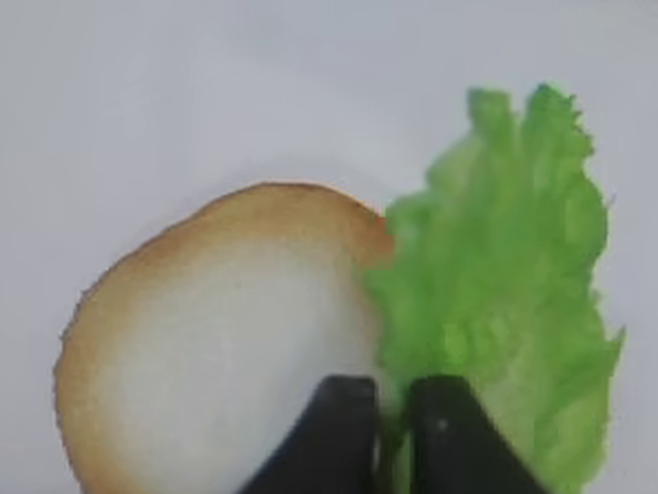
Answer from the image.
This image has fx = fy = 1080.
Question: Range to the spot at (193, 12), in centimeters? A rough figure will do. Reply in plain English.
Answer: Looking through the camera, the spot at (193, 12) is about 30 cm away.

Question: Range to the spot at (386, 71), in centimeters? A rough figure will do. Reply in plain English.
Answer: Looking through the camera, the spot at (386, 71) is about 28 cm away.

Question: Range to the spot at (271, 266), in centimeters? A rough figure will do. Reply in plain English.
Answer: Looking through the camera, the spot at (271, 266) is about 25 cm away.

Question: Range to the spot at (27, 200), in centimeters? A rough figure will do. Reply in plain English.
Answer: Looking through the camera, the spot at (27, 200) is about 30 cm away.

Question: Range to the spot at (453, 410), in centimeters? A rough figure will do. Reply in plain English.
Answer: Looking through the camera, the spot at (453, 410) is about 11 cm away.

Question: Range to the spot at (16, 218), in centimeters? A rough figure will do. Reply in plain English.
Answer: Looking through the camera, the spot at (16, 218) is about 30 cm away.

